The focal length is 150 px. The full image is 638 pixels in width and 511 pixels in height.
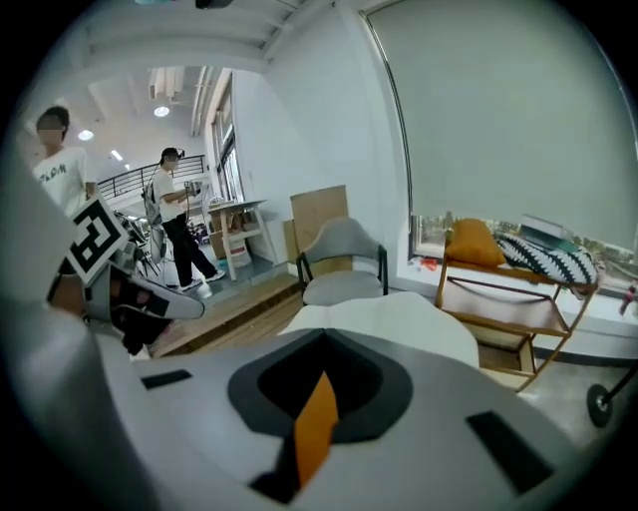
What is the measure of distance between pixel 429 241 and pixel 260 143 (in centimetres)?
199.3

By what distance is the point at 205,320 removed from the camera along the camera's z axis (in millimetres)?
984

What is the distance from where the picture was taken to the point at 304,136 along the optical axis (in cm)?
101.4

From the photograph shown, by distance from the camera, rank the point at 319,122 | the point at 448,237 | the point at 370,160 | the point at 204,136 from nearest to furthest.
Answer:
the point at 448,237, the point at 370,160, the point at 319,122, the point at 204,136

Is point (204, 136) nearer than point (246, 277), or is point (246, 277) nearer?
point (246, 277)

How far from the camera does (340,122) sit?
78.1cm

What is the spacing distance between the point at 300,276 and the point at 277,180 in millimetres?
1166

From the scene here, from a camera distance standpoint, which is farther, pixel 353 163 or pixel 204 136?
pixel 204 136

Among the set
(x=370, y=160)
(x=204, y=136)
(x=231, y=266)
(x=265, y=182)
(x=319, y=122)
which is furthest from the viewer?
(x=204, y=136)

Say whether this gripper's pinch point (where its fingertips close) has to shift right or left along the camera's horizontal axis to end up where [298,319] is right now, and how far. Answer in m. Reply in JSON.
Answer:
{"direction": "left", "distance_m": 0.118}

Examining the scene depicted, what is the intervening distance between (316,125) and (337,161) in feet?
1.15

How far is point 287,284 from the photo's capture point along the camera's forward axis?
1409 millimetres

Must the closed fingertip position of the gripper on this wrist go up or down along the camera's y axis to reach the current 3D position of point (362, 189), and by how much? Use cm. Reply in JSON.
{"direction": "up", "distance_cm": 46.9}

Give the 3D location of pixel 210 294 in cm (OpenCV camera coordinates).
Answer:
(-107.8, 36.8, 121.5)

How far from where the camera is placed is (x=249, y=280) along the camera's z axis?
1.44 metres

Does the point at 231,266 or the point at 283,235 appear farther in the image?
the point at 283,235

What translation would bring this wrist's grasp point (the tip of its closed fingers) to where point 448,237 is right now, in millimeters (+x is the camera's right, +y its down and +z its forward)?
(432, -119, 325)

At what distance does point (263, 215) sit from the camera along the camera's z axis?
76.36 inches

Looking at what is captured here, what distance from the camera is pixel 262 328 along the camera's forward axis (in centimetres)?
101.2

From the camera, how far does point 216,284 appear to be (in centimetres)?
139.4

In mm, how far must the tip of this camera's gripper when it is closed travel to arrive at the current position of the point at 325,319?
613

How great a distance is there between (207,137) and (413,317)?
23.162 ft

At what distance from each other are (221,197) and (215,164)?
48.30 inches

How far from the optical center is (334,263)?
123.9cm

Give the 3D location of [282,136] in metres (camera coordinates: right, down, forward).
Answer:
(-0.393, -1.131, 1.176)

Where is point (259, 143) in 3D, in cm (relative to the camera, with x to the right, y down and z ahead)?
(-76.6, -134.0, 146.3)

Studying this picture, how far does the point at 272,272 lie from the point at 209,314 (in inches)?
29.62
